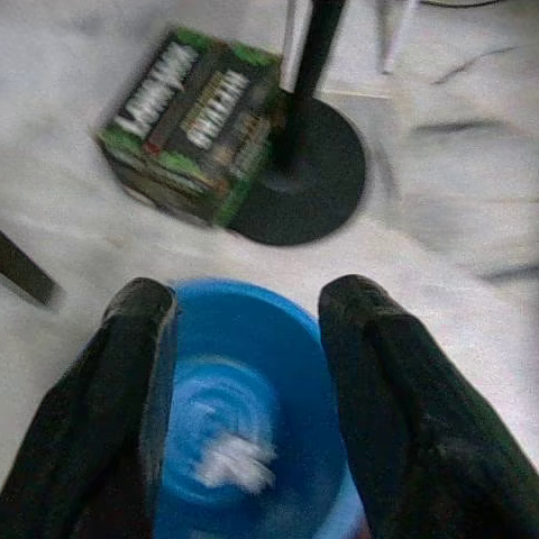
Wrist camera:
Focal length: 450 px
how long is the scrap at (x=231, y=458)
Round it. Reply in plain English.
Around 9 cm, longest side.
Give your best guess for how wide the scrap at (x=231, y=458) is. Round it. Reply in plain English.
Looks like 6 cm.
